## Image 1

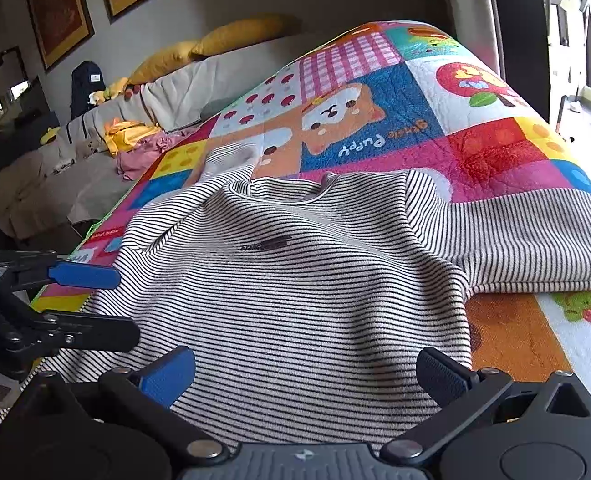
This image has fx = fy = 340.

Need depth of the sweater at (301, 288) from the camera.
0.238 m.
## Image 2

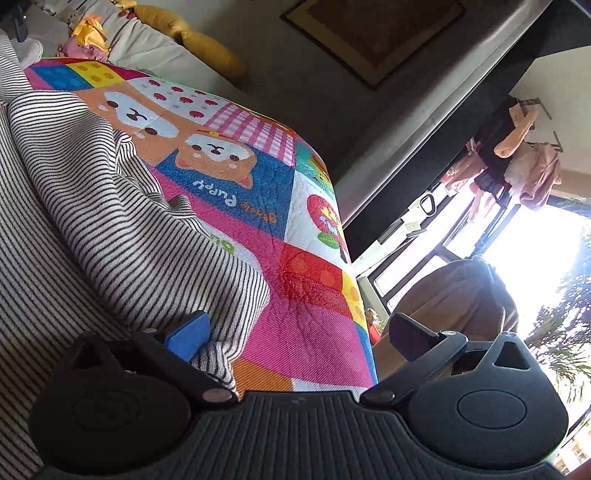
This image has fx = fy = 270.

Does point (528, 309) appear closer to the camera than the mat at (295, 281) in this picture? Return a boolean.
False
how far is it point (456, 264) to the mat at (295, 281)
0.892 m.
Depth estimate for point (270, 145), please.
0.513 m.
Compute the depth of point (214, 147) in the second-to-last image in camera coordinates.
0.593 m.
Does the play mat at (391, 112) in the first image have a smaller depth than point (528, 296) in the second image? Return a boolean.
True
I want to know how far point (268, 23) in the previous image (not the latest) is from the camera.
1.175 m.
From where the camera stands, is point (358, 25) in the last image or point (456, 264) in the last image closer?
Point (456, 264) in the last image.
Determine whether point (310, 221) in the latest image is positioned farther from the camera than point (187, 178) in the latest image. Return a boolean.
True
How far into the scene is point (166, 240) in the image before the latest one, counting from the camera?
0.346 m.
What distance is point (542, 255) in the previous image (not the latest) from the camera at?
0.192 m.
